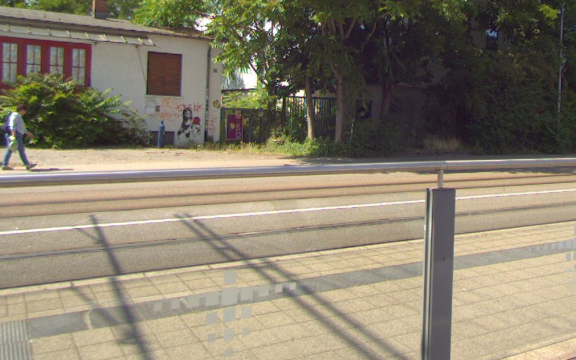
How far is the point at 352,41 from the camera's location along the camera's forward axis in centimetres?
1905

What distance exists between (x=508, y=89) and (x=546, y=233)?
1821 cm

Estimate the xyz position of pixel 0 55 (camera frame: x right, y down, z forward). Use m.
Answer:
(-9.78, -4.11, 19.35)

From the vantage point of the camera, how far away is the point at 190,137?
74.4 ft

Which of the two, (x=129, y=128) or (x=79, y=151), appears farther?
(x=129, y=128)

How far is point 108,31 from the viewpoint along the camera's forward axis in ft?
68.1

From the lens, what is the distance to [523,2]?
23280 mm

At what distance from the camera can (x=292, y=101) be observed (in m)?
31.0

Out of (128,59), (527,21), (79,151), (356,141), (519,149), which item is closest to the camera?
(79,151)

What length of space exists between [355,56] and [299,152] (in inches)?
147

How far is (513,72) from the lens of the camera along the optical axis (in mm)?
21882

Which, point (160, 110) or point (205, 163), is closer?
point (205, 163)

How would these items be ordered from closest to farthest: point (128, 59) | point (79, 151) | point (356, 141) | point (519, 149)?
point (79, 151) < point (356, 141) < point (128, 59) < point (519, 149)

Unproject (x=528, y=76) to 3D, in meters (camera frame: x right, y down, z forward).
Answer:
(10.09, -4.13, 22.77)

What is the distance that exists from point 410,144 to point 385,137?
5.40 ft

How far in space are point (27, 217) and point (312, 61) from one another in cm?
1171

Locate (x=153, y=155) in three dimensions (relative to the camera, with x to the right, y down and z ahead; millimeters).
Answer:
(-3987, -723, 16991)

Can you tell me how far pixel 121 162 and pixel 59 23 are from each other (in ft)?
25.0

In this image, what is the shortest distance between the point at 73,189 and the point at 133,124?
12.5 meters

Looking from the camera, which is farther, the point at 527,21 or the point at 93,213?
the point at 527,21

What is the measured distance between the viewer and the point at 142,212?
772 centimetres

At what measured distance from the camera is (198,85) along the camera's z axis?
22729 millimetres

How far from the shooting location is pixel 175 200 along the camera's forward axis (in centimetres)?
890
